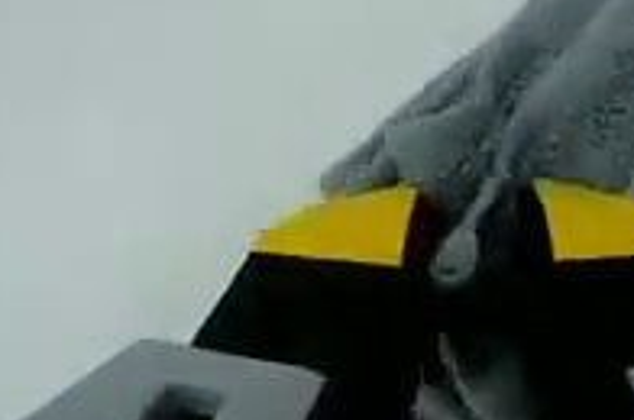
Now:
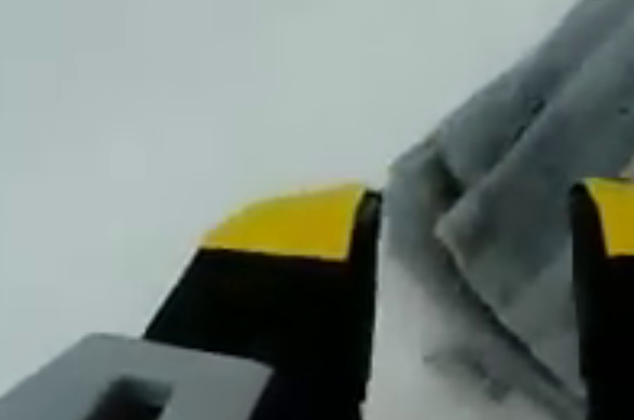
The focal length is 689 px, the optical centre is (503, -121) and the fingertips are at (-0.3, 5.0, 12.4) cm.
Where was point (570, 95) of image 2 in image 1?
[549, 88]
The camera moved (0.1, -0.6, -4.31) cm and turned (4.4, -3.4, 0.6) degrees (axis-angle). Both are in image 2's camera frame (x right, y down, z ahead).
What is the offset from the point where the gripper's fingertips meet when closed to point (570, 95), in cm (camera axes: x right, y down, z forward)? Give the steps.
Match in image 1: (549, 88)
Lens distortion: too large to triangulate
Estimated depth ≈ 18.0 cm
Right of the camera ≈ 1.8 cm
Down from the camera ≈ 5.9 cm
From the fingertips = (right, down, depth) - fingertips = (1.8, 5.9, 18.0) - (-0.3, 5.0, 12.4) = (2.1, 0.9, 5.6) cm
Is that point where the fingertips would close? no
